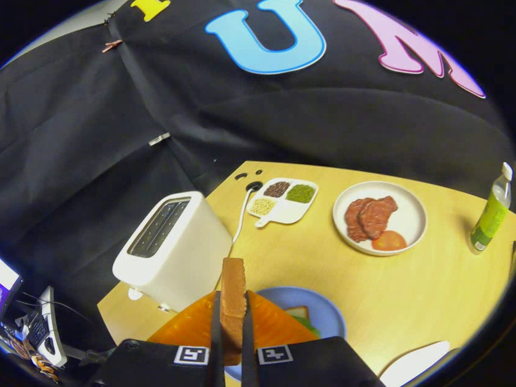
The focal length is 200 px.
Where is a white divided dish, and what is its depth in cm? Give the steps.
Location: (283, 200)
Opposite edges: (248, 205), (314, 197)
Apparent span = √((314 − 248)² + (205 − 197)²) = 66 px
True span ≈ 16.6 cm
Distance = focal length × true span / apparent span = 200 × 16.6 / 66 = 50.3 cm
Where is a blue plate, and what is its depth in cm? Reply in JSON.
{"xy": [324, 308], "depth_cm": 24.6}
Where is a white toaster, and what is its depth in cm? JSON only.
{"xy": [171, 249], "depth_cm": 28.0}
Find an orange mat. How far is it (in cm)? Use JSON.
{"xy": [189, 323], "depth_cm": 9.1}
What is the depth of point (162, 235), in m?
0.306
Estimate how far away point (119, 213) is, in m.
0.801
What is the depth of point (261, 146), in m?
0.681
